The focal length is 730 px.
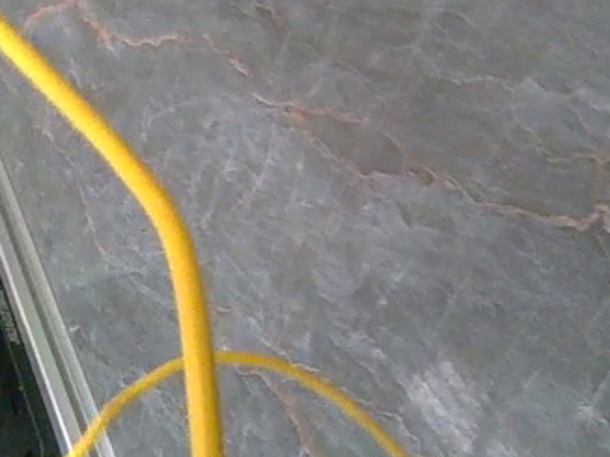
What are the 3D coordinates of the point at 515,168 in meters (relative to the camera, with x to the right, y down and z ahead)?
(0.062, -0.018, 0.225)

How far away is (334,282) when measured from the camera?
0.268m

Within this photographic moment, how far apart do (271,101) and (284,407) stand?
12.2 cm

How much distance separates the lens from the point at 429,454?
23.5cm

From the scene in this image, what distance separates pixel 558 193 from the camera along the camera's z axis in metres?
0.215

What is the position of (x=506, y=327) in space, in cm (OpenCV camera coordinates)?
(5.9, 3.0, 22.2)

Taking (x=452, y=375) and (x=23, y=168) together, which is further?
(x=23, y=168)

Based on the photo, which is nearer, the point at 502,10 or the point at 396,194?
the point at 502,10

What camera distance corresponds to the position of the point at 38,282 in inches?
16.47

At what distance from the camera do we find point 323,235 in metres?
0.273

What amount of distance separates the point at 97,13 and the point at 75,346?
7.23 inches

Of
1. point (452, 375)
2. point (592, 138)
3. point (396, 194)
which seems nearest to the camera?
point (592, 138)

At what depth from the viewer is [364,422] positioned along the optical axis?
0.829 feet

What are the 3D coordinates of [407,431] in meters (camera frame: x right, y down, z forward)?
(0.033, 0.067, 0.241)

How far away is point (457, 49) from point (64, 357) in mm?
271

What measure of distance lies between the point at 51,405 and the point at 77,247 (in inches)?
3.59

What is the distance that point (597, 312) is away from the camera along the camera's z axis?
0.205 metres

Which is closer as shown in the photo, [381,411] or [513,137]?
[513,137]

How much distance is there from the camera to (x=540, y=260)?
0.713ft

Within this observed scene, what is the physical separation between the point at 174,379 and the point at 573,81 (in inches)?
8.08

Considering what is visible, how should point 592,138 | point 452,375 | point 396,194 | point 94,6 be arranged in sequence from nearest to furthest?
point 592,138 → point 452,375 → point 396,194 → point 94,6

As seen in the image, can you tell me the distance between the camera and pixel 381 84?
0.261 m

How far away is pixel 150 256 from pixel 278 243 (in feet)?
0.283
